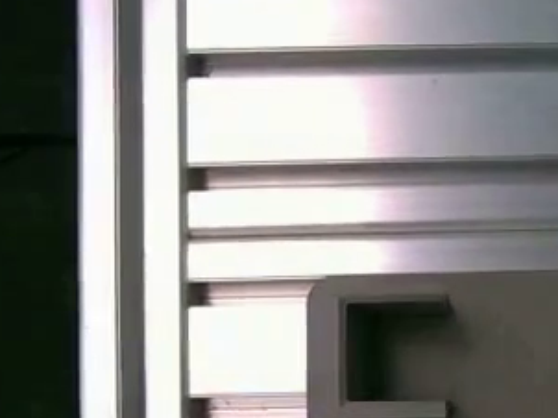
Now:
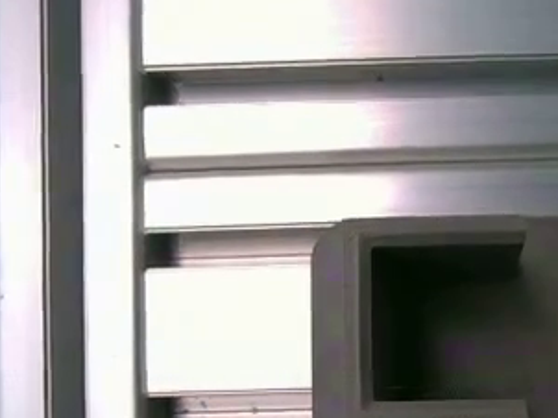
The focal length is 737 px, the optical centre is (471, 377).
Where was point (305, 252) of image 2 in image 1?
[301, 294]
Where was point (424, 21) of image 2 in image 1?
[386, 132]
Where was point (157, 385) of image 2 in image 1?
[196, 390]
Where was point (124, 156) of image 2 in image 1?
[174, 227]
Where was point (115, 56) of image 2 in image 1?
[167, 157]
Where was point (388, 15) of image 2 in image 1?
[362, 128]
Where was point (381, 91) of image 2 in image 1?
[355, 180]
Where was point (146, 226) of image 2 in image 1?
[189, 277]
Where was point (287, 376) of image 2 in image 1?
[288, 382]
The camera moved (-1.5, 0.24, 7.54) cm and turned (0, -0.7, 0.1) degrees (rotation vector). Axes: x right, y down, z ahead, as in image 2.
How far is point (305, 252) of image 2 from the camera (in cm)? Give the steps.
Same point in image 1: (301, 294)
Lens distortion: small
With the camera's turn undone = (301, 294) rotated by (0, 0.7, -0.1) degrees = (310, 295)
Disparity in y = 295 − 252 = 43 px
Pixels from centre = 295 − 377 = -82 px
Depth = (focal length × move down − pixels from centre × move ahead) ÷ disparity = (737 × 0.24 − (-82) × 7.54) ÷ 43 = (176.88 − (-618.28)) ÷ 43 = 795.16 ÷ 43 = 18.5 cm
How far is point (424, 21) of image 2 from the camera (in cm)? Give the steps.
Same point in image 1: (386, 132)
Lens distortion: small
With the camera's turn undone = (386, 132) rotated by (0, 0.7, -0.1) degrees = (395, 132)
Disparity in y = 132 − 21 = 111 px
Pixels from centre = 132 − 377 = -245 px
Depth = (focal length × move down − pixels from centre × move ahead) ÷ disparity = (737 × 0.24 − (-245) × 7.54) ÷ 111 = (176.88 − (-1847.3)) ÷ 111 = 2024.18 ÷ 111 = 18.2 cm
